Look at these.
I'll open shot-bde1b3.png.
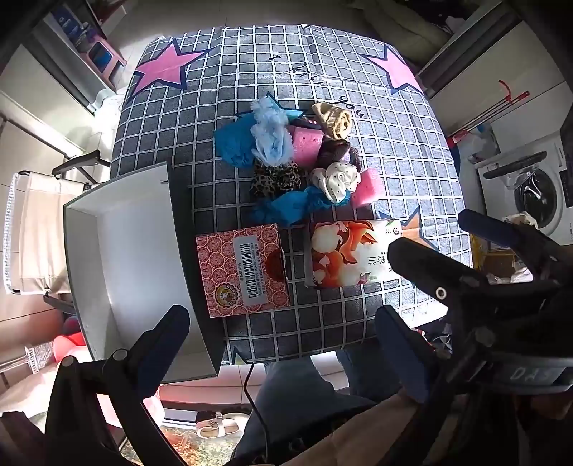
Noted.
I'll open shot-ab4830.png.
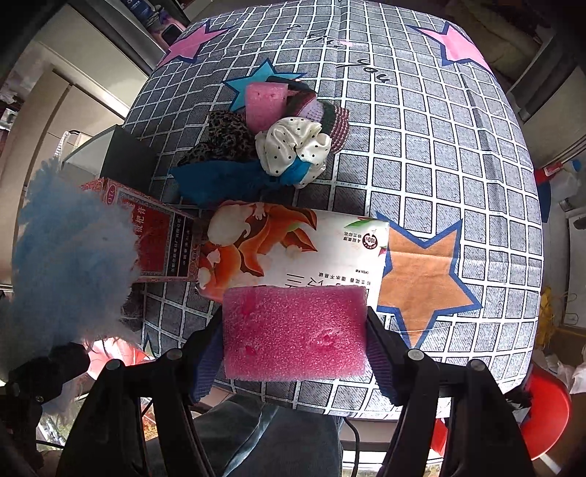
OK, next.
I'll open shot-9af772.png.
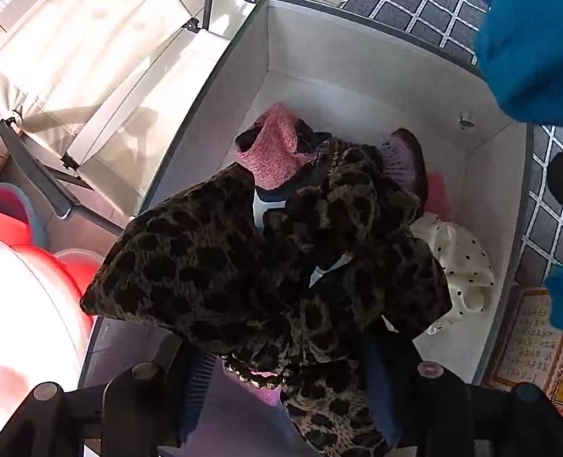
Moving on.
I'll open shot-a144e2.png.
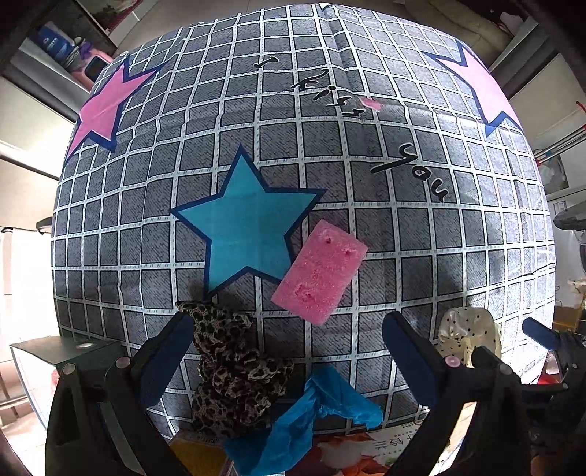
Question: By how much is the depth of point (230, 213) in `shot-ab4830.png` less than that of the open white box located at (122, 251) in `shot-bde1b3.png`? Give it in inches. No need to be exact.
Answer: 3 inches

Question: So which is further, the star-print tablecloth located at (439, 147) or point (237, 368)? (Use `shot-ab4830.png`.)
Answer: the star-print tablecloth located at (439, 147)

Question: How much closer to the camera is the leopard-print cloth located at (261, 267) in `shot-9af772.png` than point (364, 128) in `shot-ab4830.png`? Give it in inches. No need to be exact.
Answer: 6 inches

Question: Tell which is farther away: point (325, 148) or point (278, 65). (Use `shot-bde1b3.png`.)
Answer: point (278, 65)

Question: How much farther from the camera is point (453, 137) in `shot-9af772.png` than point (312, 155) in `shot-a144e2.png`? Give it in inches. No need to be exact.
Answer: 3 inches

